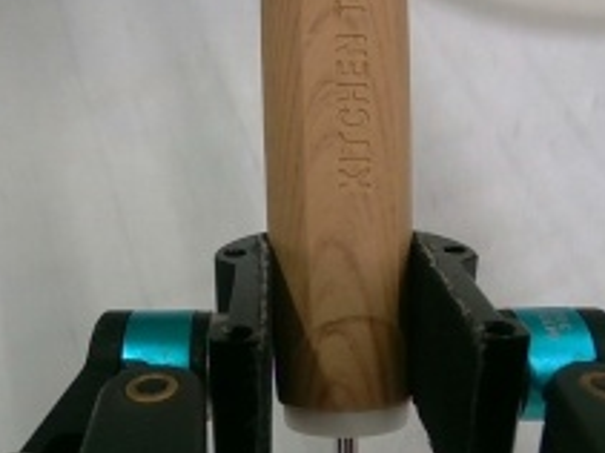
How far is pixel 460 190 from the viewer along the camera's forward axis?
0.203 m

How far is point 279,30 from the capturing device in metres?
0.106

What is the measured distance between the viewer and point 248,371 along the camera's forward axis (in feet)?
0.247

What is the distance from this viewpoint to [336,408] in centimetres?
9.5

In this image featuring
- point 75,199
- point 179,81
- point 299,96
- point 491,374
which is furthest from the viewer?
point 179,81

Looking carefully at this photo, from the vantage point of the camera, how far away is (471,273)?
99 mm

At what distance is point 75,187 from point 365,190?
138mm

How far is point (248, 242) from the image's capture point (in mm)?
114

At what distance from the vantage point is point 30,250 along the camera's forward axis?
0.196 m

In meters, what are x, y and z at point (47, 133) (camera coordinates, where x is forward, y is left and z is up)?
(0.218, 0.090, 0.033)

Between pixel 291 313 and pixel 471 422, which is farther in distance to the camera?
pixel 291 313

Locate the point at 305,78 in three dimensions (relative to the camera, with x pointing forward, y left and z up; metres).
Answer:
(0.101, 0.000, 0.023)

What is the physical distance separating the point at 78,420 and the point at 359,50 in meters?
0.069

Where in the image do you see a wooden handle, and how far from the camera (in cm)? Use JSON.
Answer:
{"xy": [336, 136], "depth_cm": 9.9}

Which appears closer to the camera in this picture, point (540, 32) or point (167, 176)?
point (167, 176)

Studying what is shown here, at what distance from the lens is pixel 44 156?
8.41 inches

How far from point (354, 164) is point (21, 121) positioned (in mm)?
165

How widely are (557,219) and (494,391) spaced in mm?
136
